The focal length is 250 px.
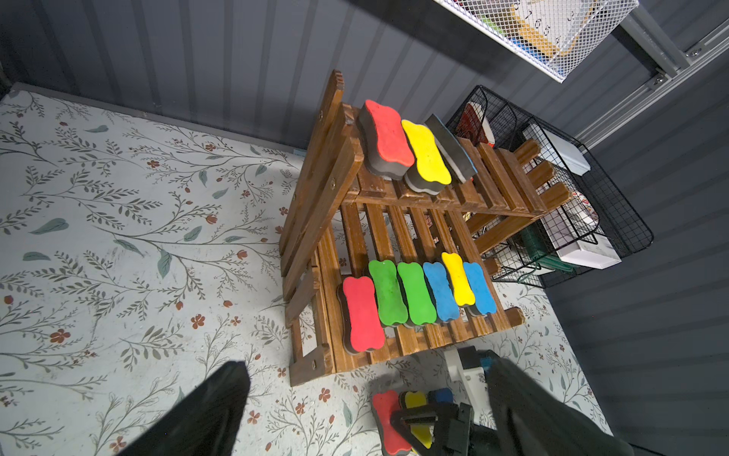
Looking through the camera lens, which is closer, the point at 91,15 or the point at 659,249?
the point at 91,15

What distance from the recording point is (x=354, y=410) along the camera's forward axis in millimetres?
365

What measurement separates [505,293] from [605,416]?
364 millimetres

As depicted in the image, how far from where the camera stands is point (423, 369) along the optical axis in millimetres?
442

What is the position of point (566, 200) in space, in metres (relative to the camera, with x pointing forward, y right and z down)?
(0.321, 0.255, -0.033)

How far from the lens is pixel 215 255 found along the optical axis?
38.7cm

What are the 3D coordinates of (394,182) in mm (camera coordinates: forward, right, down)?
(226, 27, -38)

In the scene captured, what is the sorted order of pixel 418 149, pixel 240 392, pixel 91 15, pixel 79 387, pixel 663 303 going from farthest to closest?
1. pixel 663 303
2. pixel 91 15
3. pixel 79 387
4. pixel 418 149
5. pixel 240 392

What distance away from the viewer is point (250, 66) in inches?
17.46

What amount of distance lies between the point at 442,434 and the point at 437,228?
0.246 metres

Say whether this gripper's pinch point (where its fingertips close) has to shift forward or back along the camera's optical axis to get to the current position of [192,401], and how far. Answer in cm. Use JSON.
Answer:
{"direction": "back", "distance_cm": 2.3}

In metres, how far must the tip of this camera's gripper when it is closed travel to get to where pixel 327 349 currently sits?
0.149

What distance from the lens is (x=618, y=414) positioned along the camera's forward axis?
1.967 feet

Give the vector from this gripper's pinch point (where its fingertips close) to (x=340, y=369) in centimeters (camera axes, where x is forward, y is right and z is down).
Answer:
(14.6, -2.3, 7.4)

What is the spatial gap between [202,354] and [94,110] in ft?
1.360

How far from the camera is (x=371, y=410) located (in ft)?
1.217

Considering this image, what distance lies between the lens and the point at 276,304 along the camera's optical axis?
390mm

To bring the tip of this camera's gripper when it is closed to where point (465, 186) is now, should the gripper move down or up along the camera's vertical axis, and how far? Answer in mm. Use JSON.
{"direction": "up", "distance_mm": 91}

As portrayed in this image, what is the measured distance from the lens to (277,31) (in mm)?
407

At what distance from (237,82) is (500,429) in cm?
56.1

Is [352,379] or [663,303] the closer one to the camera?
[352,379]

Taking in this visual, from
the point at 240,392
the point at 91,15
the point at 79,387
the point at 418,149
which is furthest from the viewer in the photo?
the point at 91,15

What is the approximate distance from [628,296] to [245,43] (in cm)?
94.5

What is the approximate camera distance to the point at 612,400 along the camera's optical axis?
0.610 meters

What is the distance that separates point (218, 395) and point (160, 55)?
1.754 ft

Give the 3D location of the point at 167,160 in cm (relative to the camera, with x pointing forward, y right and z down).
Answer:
(42.6, -32.8, -10.6)

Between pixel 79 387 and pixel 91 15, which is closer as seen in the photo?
pixel 79 387
